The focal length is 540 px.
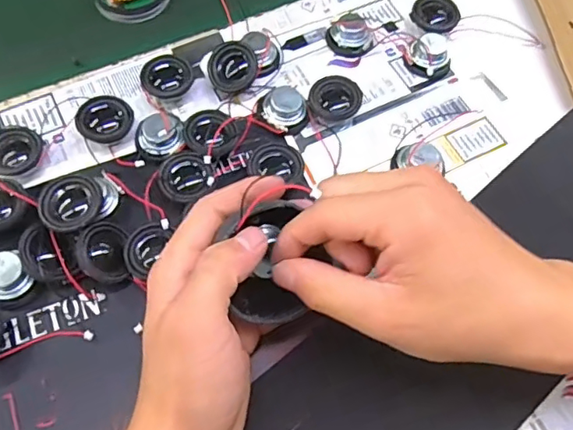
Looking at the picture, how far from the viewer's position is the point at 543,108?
1.277 ft

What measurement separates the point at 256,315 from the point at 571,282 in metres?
0.146

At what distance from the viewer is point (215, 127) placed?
35.6cm

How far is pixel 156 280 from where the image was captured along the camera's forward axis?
25.2cm

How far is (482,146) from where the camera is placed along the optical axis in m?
0.379

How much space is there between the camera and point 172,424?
0.226 meters

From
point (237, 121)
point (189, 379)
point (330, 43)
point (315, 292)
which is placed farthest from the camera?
point (330, 43)

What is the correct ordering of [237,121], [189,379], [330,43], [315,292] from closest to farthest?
1. [189,379]
2. [315,292]
3. [237,121]
4. [330,43]

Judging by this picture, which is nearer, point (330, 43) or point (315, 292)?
point (315, 292)

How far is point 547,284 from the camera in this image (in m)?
0.235

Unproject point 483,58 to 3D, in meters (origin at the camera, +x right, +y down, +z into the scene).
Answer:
(0.150, -0.119, 0.410)

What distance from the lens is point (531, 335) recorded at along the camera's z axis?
8.75 inches

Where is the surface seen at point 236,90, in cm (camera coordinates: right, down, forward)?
(-3.5, -8.7, 37.4)

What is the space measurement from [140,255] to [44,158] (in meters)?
0.107

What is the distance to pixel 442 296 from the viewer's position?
0.722ft

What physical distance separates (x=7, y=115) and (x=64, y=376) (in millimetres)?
188

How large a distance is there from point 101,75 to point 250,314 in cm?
22.5

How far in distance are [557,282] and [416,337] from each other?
6.9cm

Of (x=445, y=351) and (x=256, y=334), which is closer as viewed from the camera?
(x=445, y=351)

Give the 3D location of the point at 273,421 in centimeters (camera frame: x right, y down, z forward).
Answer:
(-0.7, 10.9, 28.7)

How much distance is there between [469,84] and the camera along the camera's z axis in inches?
15.87

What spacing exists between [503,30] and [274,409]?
1.085ft

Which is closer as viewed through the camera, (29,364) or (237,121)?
(29,364)
